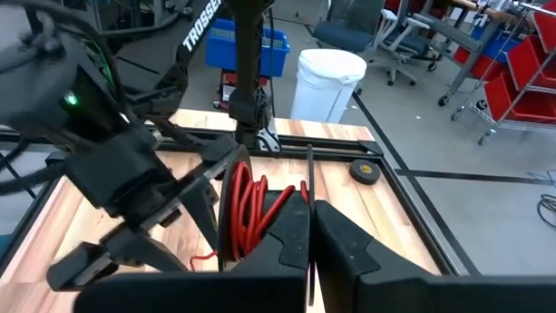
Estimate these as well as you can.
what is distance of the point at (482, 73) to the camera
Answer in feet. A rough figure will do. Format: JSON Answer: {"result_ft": 10}
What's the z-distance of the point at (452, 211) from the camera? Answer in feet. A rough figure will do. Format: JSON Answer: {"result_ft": 6}
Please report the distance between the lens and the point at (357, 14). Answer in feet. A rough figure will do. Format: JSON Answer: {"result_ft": 9}
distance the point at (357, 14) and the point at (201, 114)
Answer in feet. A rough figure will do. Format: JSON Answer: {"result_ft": 8}
